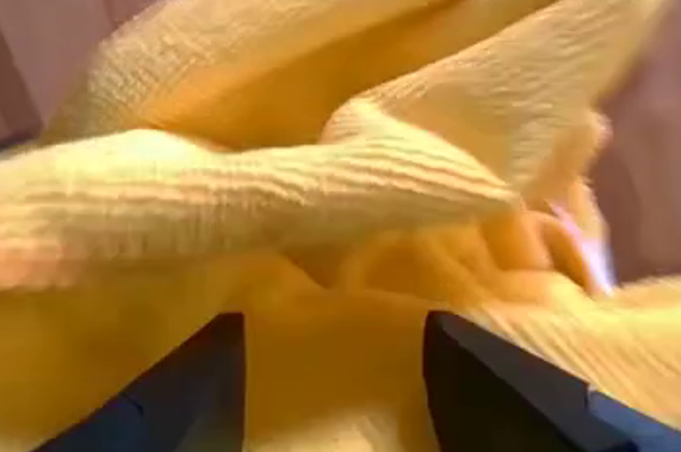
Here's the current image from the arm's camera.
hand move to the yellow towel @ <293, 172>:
0.9 centimetres left, then 3.1 centimetres up, then 0.5 centimetres back
